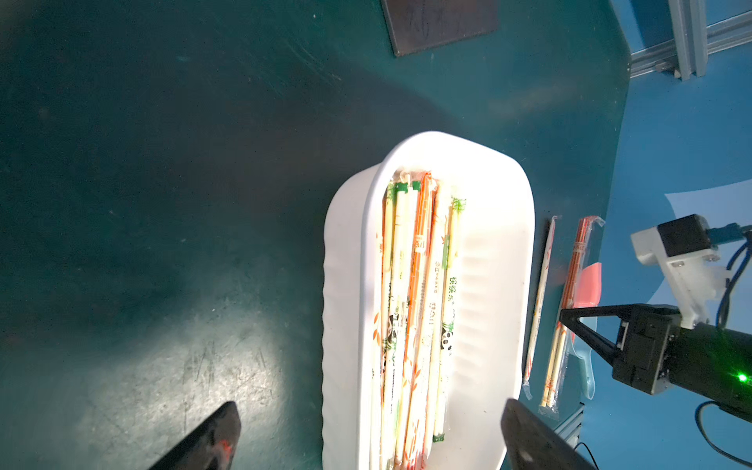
Current distance from fingertips to the shallow white plastic tray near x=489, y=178? Tell me briefly.
roughly 0.149 meters
